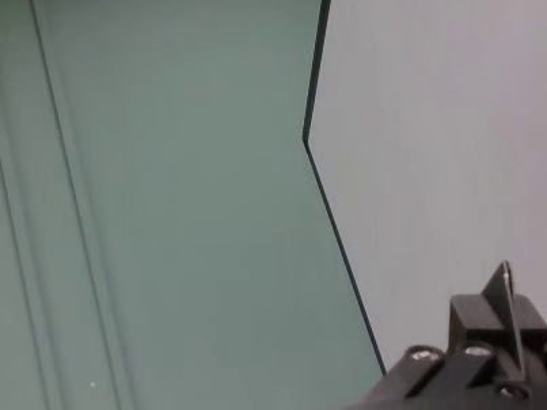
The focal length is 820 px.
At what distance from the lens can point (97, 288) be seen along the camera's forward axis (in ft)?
4.908

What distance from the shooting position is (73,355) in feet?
4.756

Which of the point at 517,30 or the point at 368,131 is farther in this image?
the point at 368,131

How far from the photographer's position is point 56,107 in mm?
1615

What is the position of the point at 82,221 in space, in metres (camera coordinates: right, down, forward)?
(-0.356, 0.031, 1.537)

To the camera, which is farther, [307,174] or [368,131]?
[307,174]

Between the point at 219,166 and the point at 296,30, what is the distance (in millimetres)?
369

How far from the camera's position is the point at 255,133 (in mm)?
1662

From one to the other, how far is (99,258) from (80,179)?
0.162 meters

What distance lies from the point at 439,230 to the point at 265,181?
106.3 centimetres

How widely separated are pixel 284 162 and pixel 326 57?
890mm

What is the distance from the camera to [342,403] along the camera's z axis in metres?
1.494

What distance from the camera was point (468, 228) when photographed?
52.1 centimetres

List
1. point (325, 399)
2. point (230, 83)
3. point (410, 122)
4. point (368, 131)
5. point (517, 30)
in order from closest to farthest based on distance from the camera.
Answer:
point (517, 30) < point (410, 122) < point (368, 131) < point (325, 399) < point (230, 83)

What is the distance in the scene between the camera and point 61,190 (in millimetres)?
1557

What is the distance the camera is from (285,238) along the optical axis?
1591 mm

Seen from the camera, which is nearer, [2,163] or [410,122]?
[410,122]

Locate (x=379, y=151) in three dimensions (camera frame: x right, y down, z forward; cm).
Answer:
(8.7, -4.4, 66.9)

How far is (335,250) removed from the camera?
5.236 ft

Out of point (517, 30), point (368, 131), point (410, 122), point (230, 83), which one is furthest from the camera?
point (230, 83)

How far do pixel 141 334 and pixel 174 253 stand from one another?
163mm

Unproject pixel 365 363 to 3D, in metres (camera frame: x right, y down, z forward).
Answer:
(0.171, 0.292, 1.526)

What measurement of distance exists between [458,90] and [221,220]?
1.123m
